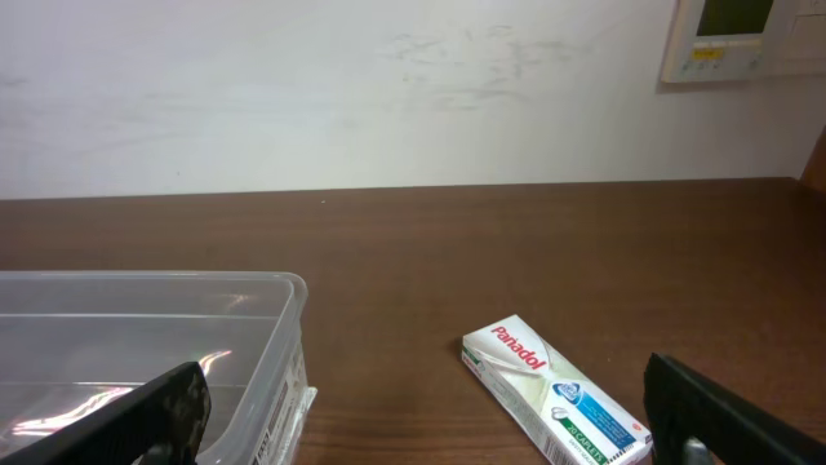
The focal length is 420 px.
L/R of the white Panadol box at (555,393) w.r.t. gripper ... right
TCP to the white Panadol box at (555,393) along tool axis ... 12.2 cm
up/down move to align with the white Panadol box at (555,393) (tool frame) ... down 12.8 cm
